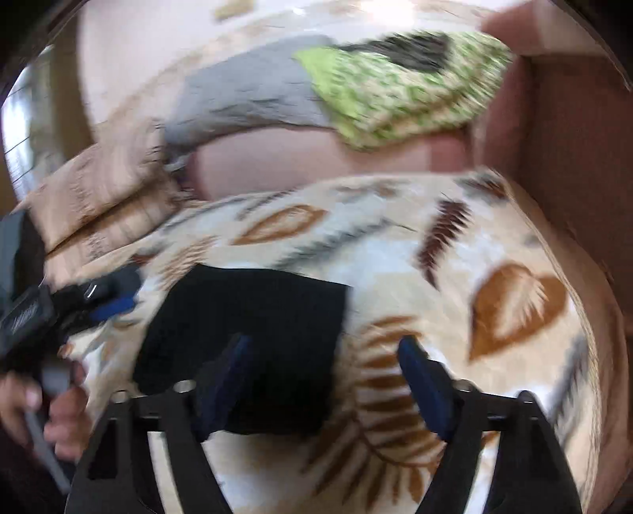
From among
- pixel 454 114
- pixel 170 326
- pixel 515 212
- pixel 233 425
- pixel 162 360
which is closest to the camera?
pixel 233 425

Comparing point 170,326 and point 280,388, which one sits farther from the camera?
point 170,326

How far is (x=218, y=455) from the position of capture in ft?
0.463

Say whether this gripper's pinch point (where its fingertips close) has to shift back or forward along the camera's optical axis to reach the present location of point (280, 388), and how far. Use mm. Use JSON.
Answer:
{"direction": "forward", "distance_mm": 21}

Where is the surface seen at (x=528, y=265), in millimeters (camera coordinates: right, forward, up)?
(262, 229, 9)

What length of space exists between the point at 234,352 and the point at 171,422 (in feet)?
0.150

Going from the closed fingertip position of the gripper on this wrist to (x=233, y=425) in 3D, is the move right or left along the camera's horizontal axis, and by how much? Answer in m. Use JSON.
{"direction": "left", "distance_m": 0.062}

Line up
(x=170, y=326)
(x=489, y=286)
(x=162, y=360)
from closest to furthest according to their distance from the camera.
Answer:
(x=162, y=360)
(x=170, y=326)
(x=489, y=286)

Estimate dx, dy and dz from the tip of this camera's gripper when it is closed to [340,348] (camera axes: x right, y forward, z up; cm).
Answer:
(1.3, 5.6, -2.3)

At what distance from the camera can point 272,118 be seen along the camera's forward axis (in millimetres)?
505

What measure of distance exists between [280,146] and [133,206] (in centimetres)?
40.9

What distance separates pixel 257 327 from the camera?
0.596ft

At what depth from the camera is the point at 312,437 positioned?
5.70 inches

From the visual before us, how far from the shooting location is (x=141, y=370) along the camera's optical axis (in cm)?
17.7

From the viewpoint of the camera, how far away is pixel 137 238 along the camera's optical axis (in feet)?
1.620

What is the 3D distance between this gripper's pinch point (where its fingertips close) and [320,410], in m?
0.063

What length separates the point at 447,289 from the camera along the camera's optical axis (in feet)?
0.772

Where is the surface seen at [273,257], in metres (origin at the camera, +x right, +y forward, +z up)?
(-0.068, 0.337, 0.021)

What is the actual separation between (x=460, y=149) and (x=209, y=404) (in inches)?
24.82

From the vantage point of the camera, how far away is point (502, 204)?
0.343 m

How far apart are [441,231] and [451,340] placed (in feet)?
0.570

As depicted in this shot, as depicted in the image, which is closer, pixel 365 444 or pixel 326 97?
pixel 365 444

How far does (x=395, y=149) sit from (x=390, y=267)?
37.1cm

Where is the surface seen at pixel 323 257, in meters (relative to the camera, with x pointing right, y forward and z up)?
(0.001, 0.313, 0.019)

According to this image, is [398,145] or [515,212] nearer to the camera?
[515,212]

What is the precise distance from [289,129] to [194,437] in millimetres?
617

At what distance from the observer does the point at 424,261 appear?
250 millimetres
